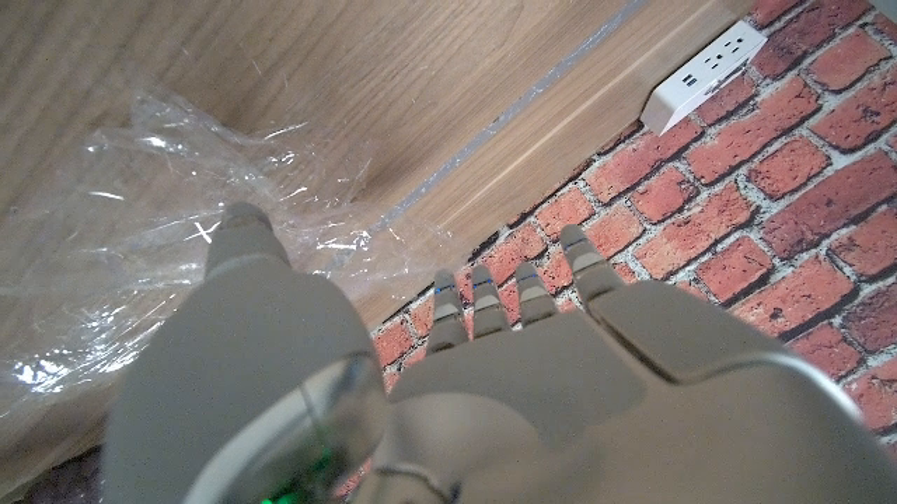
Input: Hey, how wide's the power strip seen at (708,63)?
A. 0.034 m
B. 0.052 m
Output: B.
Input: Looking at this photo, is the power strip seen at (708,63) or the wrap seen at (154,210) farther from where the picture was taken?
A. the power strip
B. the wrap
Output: A.
